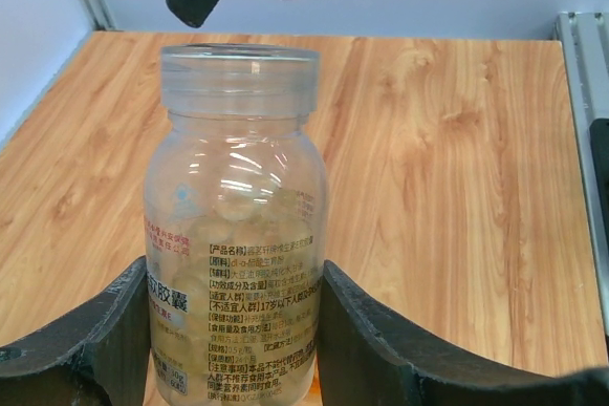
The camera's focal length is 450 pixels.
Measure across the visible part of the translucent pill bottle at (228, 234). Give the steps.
Real size ≈ 4.5 cm
Edge pixels: (146, 234), (325, 234)
Apparent size = 325 - 146 = 179 px
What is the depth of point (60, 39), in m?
0.754
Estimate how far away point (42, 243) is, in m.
0.520
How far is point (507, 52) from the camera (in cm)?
58.0
